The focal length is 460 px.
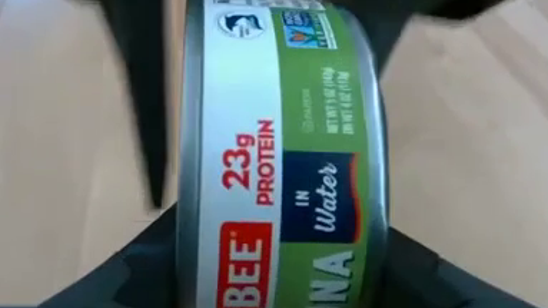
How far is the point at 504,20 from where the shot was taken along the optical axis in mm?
308

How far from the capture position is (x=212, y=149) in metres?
0.071

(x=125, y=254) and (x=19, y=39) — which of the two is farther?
(x=19, y=39)

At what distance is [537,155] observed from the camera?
23.1 cm

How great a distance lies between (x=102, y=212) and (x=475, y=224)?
0.165 meters

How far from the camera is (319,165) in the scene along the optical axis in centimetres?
7.4

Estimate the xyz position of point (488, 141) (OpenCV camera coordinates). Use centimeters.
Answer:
(10.3, -0.7, 23.8)

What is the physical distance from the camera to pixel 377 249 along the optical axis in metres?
0.078

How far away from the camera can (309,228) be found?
0.242 feet

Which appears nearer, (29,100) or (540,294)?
(540,294)

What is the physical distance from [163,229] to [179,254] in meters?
0.011

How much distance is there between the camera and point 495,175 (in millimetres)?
223

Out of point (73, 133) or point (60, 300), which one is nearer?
point (60, 300)

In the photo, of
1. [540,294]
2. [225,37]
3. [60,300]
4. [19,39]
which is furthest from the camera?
[19,39]

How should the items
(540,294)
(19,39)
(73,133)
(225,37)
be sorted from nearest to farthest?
1. (225,37)
2. (540,294)
3. (73,133)
4. (19,39)

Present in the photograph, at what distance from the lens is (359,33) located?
0.086 meters

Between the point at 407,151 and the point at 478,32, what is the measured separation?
0.118 meters

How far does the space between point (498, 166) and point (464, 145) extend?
0.018 metres

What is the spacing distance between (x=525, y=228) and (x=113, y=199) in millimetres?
180

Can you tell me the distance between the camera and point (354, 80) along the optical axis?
0.079 m

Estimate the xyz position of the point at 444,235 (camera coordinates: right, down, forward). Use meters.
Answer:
(0.070, 0.034, 0.202)

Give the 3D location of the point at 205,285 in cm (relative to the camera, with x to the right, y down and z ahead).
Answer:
(-1.1, 2.1, 7.3)

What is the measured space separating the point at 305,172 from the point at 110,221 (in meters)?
0.159
